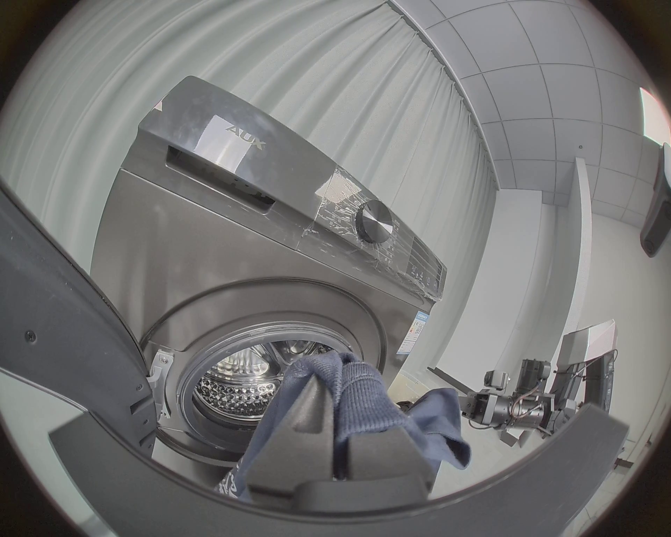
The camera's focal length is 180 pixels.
> Depth reading at the spot at (279, 109)?
[A] 0.554 m
[B] 0.372 m
A
> Depth reading at the spot at (191, 127)?
[A] 0.113 m
[B] 0.056 m
A
> Depth reading at the spot at (372, 324)?
[A] 0.910 m
[B] 0.317 m
[C] 0.187 m
[D] 0.537 m
B
> Depth reading at the spot at (489, 240)?
[A] 4.284 m
[B] 2.017 m
B
> Depth reading at the spot at (260, 150)?
[A] 0.155 m
[B] 1.640 m
[C] 0.747 m
[D] 0.340 m
A
